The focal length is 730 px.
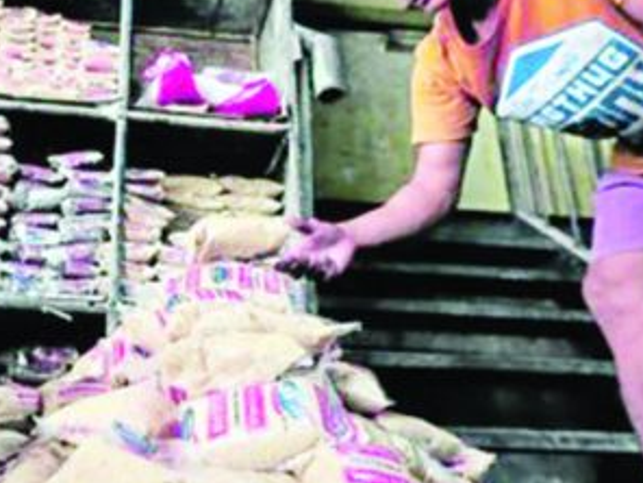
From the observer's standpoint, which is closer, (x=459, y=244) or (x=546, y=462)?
(x=546, y=462)

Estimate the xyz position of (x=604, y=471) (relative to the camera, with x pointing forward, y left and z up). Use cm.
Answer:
(228, -77, -64)

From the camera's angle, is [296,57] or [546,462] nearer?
[546,462]

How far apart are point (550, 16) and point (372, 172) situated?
11.6ft

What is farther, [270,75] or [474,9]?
[270,75]

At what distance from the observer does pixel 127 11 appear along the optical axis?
2.60m

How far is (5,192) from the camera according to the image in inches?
93.0

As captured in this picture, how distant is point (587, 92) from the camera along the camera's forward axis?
161 centimetres

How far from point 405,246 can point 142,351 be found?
1941 millimetres

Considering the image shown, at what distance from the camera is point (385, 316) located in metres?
2.85

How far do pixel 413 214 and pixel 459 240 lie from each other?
1.64 meters

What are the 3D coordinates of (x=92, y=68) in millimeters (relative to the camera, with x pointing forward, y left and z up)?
(2781, 915, 692)

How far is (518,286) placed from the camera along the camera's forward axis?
10.6 ft

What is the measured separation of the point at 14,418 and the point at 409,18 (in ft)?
15.4

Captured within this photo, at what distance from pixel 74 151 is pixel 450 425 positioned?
5.35 feet

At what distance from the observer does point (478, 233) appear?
357cm

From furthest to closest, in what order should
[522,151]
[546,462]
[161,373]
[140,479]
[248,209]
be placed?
[522,151] > [248,209] > [546,462] > [161,373] > [140,479]

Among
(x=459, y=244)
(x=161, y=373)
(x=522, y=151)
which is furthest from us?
(x=522, y=151)

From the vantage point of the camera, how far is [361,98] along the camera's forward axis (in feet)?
17.3

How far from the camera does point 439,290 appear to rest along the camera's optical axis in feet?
10.3

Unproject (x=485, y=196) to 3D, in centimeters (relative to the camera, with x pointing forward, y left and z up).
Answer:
(524, -105, 30)

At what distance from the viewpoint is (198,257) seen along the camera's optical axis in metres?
1.82

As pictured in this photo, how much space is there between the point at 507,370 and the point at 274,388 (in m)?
1.41
